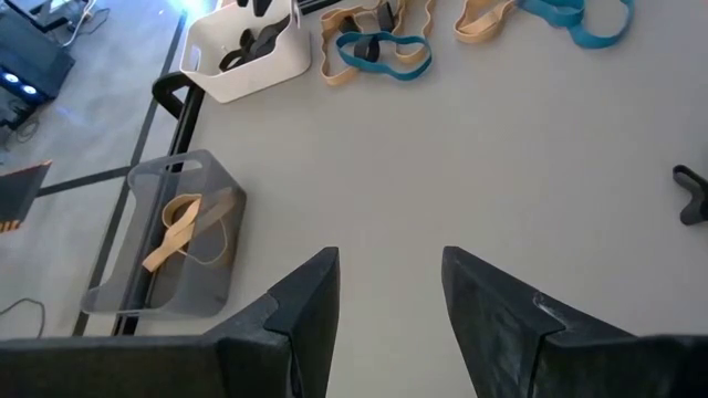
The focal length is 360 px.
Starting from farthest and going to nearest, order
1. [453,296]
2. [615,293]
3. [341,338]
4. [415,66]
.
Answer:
[415,66], [341,338], [615,293], [453,296]

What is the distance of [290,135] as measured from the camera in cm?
51.6

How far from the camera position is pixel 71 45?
3086 millimetres

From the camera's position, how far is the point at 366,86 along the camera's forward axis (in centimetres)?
50.9

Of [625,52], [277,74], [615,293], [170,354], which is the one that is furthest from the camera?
[277,74]

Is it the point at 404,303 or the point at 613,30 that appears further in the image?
the point at 613,30

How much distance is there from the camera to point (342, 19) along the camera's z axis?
0.569 meters

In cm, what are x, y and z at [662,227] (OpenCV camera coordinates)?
(26.6, 2.2, 30.9)

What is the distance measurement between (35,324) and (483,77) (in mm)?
2298

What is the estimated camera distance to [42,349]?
36mm

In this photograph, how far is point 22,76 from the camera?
2554mm

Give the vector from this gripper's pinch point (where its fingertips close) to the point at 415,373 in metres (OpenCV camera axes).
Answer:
(0.043, 0.136, 0.213)

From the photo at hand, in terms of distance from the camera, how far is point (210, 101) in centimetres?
62.0

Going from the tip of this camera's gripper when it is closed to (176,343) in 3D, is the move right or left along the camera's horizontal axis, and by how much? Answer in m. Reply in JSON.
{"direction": "left", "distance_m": 0.028}

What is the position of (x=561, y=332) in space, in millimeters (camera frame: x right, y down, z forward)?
(33, 21, 58)

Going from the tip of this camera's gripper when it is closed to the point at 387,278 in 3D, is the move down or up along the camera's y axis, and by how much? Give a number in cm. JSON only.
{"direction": "down", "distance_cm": 5.9}

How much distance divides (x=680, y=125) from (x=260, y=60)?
1.678ft

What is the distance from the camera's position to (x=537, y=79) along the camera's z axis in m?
0.420

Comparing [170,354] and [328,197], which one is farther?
[328,197]

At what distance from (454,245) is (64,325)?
205.6 centimetres

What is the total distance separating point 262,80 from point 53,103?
3129mm

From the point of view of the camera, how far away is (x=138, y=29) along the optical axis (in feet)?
9.214

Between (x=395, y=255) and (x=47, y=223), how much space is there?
2.532 metres

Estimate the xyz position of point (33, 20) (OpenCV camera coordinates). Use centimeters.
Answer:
(-275.8, -155.2, 303.0)

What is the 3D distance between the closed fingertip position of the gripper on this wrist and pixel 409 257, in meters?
0.271

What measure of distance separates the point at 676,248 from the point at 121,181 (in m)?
2.367
